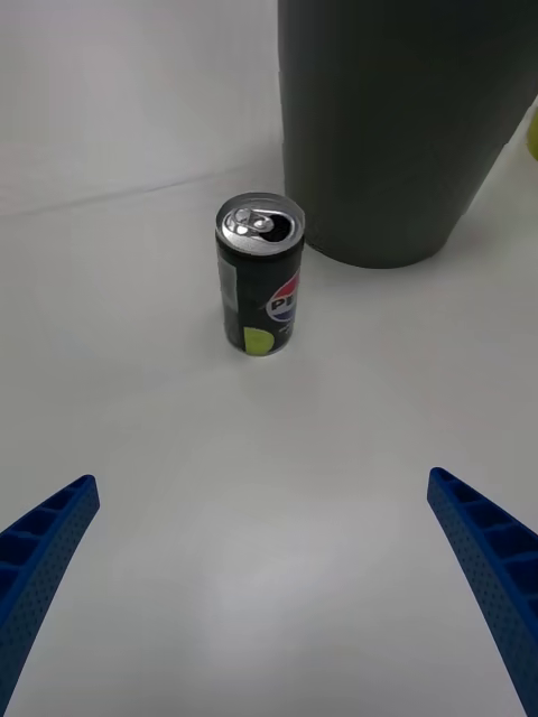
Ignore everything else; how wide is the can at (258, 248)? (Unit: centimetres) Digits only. 4.8
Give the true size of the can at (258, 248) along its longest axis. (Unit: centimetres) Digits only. 11.2
